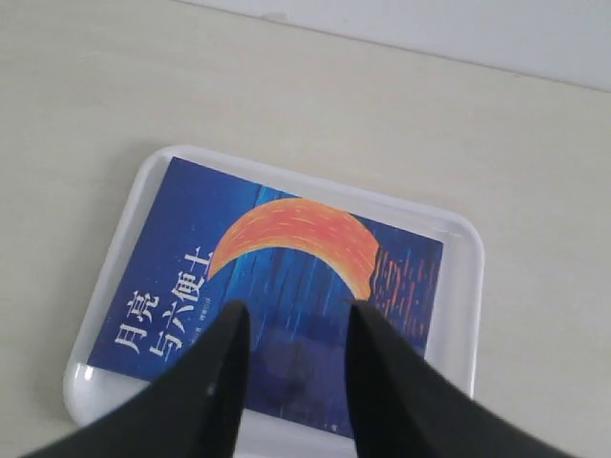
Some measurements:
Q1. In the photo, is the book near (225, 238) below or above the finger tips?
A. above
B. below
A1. A.

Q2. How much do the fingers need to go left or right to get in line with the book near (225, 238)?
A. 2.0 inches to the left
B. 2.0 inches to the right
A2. A.

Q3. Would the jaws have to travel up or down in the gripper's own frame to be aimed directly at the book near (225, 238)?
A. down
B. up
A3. A.

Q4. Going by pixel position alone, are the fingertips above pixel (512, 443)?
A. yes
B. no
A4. A.

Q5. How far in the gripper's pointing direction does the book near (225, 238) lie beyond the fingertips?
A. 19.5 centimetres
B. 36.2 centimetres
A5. A.

